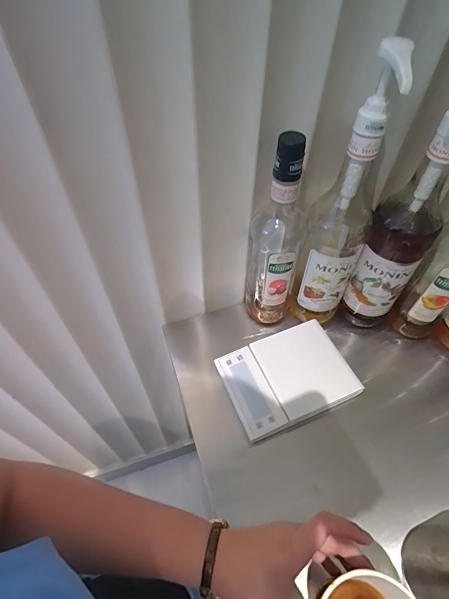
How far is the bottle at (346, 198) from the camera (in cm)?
45.7
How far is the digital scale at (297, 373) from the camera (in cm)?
52.0
